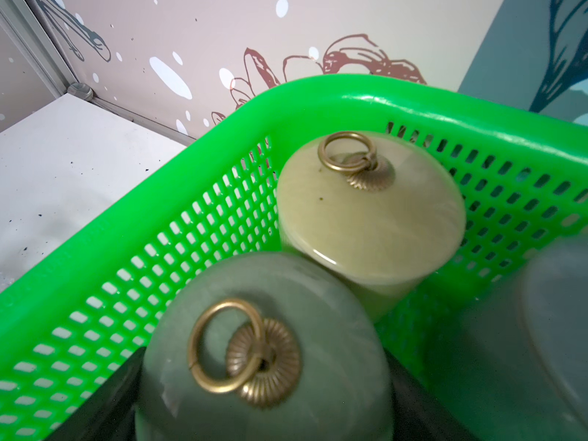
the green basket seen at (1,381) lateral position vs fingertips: left: 9.3 cm
